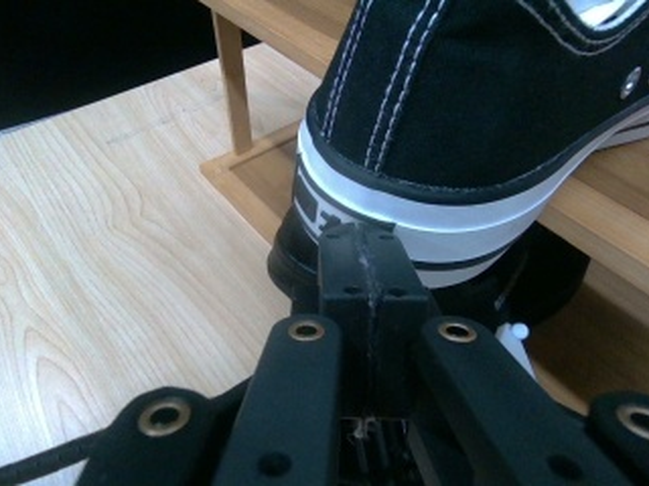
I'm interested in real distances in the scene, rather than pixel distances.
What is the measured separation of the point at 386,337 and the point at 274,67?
21.41 inches

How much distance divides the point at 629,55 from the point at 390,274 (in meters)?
0.11

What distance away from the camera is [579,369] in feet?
1.04

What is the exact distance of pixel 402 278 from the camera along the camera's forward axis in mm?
86

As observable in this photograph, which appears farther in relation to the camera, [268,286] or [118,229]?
[118,229]

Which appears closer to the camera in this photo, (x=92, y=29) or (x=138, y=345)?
(x=138, y=345)

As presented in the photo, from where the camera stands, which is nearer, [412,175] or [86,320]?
[412,175]

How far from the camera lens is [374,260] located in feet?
0.31

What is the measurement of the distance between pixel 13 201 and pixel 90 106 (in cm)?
15.4

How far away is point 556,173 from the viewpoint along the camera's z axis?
0.14 meters

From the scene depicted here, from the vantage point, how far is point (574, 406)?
29.9 centimetres

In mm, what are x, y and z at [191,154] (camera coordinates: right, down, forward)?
(-136, -90, 448)

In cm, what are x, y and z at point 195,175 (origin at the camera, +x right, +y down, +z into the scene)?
(-12.7, -6.7, 42.9)

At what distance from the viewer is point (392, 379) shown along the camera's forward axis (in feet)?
0.27

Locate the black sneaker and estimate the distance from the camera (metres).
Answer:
(530,112), 0.126 metres

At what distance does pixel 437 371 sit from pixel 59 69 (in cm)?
105.8

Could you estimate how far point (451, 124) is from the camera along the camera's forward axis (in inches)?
4.96

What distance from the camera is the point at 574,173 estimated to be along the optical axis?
0.17 metres
